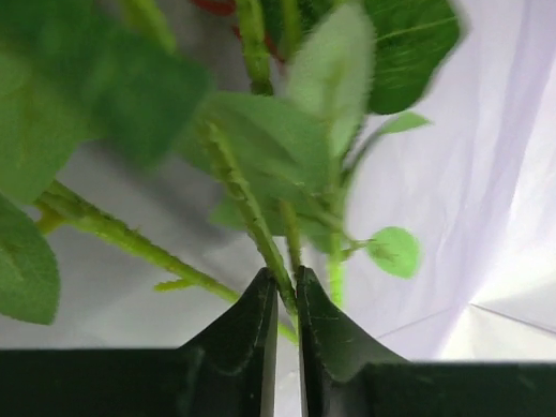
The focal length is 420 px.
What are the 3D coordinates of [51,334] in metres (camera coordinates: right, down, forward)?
(-0.069, 0.038, 0.126)

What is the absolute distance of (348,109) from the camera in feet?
0.363

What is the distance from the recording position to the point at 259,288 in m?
0.117

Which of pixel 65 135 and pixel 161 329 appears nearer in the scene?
pixel 65 135

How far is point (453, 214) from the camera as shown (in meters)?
0.260

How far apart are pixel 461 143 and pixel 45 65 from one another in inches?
8.11

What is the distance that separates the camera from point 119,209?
0.397ft

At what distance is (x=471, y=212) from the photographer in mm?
277

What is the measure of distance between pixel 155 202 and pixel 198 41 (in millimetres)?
48

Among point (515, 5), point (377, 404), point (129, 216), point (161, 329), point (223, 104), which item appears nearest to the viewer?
point (377, 404)

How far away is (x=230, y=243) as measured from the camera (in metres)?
0.153

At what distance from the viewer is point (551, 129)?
0.928 ft

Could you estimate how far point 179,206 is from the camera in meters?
0.133

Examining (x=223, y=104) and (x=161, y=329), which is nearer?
(x=223, y=104)

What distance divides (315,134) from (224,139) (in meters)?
0.023

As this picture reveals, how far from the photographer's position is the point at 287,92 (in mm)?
103

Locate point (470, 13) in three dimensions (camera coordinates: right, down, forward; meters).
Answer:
(0.084, -0.085, 0.182)

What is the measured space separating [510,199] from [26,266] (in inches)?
12.18

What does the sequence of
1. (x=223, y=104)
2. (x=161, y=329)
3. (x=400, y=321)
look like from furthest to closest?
(x=400, y=321), (x=161, y=329), (x=223, y=104)

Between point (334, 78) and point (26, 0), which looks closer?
point (26, 0)

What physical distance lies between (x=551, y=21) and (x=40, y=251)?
10.54 inches

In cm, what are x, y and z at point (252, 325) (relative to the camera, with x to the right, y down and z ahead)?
(-0.6, 2.6, 9.1)

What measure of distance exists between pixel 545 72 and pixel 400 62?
0.656 feet
